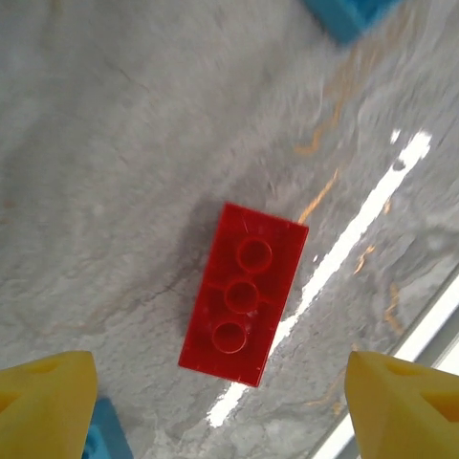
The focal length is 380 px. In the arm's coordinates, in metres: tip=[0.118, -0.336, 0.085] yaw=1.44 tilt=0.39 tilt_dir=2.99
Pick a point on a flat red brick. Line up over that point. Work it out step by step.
Flat red brick: at (244, 292)
Where the gripper would land: (219, 317)
Gap right in the picture ≈ 0.010 m
Gap up in the picture ≈ 0.009 m
Picture right, in the arm's axes = (cos(yaw), sin(yaw)) = (cos(1.44), sin(1.44)) = (0.130, 0.991)
Picture up, in the arm's axes = (-sin(yaw), cos(yaw)) = (-0.991, 0.130)
Move = gap right × picture right + gap up × picture up = 0.010 × (0.130, 0.991) + 0.009 × (-0.991, 0.130) = (-0.008, 0.011) m
Goal = tip + move = (0.118, -0.336) + (-0.008, 0.011) = (0.110, -0.325) m
Distance to move = √((-0.008)² + 0.011²) = 0.014 m
Lined up before the move (within 0.02 m)? 0.014 < 0.02, so yes
